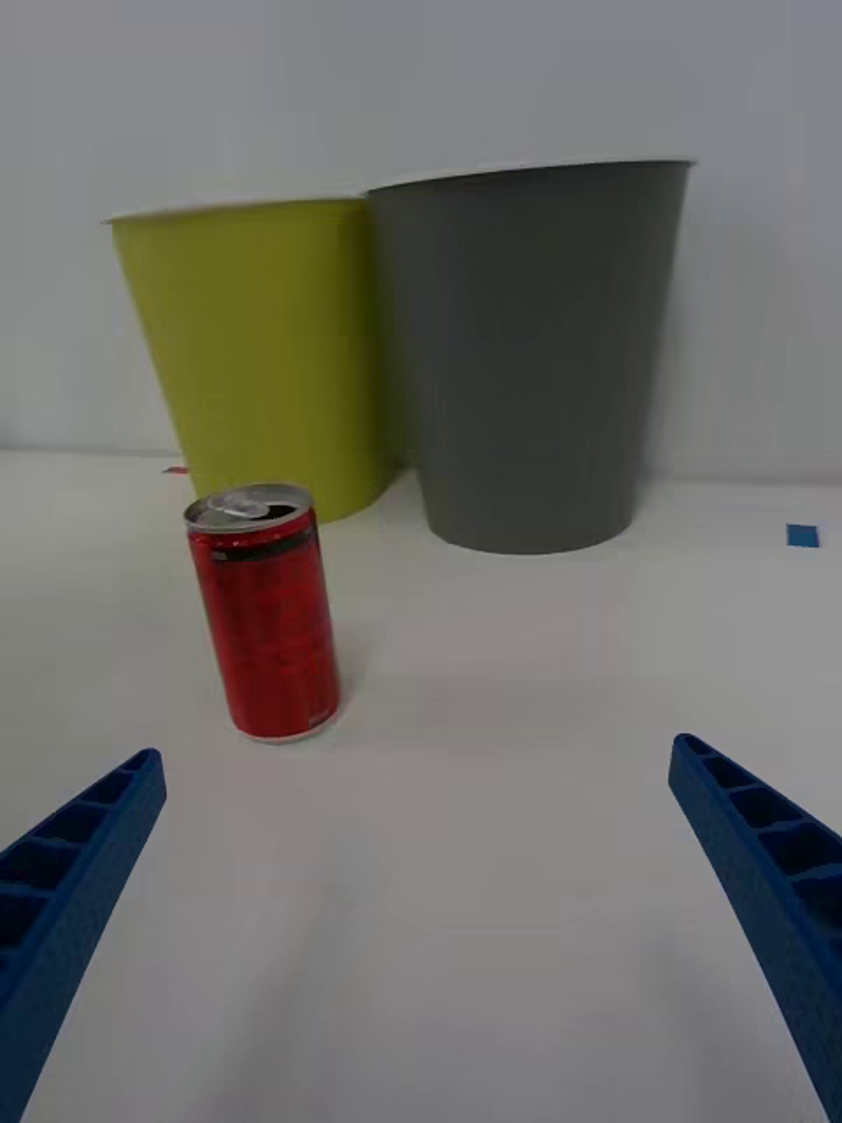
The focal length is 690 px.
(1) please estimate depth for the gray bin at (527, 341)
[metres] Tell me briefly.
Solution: The distance from the camera to the gray bin at (527, 341) is 0.395 m.
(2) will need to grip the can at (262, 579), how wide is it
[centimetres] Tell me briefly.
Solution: Side to side, the width of the can at (262, 579) is about 5.0 cm.
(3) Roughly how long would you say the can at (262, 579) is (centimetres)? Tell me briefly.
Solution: The true length of the can at (262, 579), not its pixel size, is 11.2 cm.
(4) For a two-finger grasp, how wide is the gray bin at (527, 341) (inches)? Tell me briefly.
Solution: Side to side, the width of the gray bin at (527, 341) is about 6.5 in.
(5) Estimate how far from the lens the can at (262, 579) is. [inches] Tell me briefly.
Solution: In this image, the depth of the can at (262, 579) is roughly 10.6 in.
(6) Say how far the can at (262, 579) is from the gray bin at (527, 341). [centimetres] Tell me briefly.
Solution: The distance of the can at (262, 579) from the gray bin at (527, 341) is about 22.2 cm.
